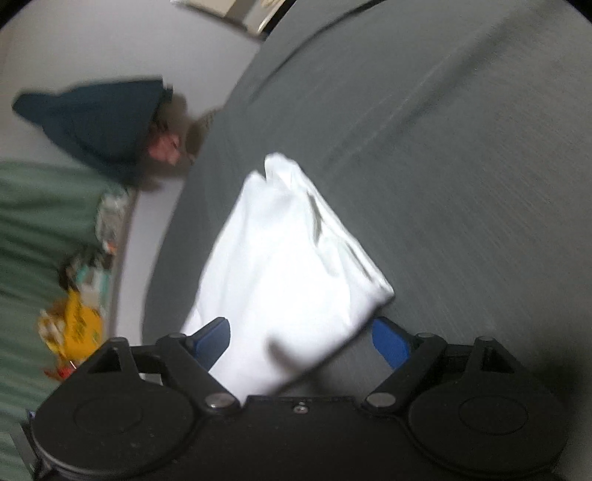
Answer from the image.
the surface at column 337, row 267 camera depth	6.0 inches.
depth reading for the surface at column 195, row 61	48.0 inches.
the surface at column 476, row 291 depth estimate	3.8 inches.
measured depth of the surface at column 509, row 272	3.4 inches.
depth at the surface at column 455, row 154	4.4 inches.
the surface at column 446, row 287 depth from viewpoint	4.2 inches.
